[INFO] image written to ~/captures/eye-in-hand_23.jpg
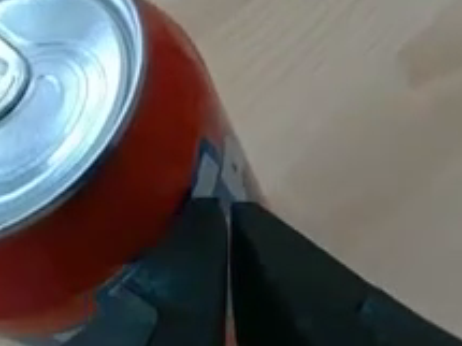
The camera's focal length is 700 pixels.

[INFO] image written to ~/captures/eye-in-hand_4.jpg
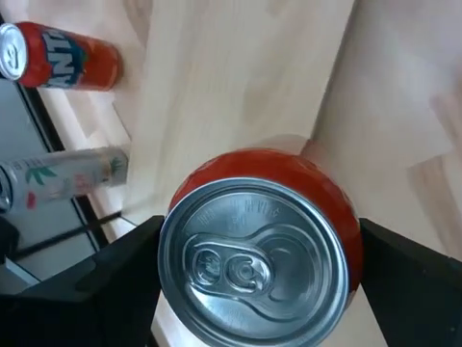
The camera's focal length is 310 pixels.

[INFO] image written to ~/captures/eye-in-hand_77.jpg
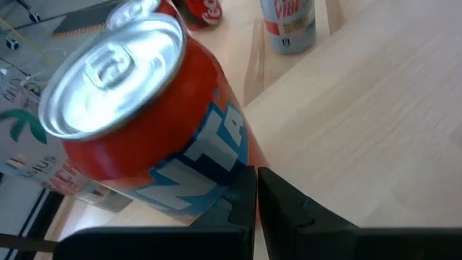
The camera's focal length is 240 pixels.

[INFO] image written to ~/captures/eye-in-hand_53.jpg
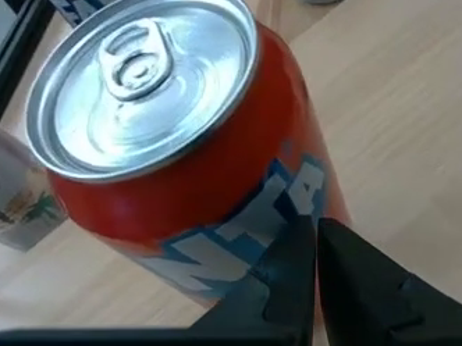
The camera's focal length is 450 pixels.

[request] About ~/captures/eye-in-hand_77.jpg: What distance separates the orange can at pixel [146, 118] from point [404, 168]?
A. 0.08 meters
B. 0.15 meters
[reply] B
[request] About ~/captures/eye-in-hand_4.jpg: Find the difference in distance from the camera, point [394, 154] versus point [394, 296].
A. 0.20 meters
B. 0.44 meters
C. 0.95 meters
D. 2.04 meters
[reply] A
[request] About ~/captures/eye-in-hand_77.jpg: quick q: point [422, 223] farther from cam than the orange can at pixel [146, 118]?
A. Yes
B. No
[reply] A
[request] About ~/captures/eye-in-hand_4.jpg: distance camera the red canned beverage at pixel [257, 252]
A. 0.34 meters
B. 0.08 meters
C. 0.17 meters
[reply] B
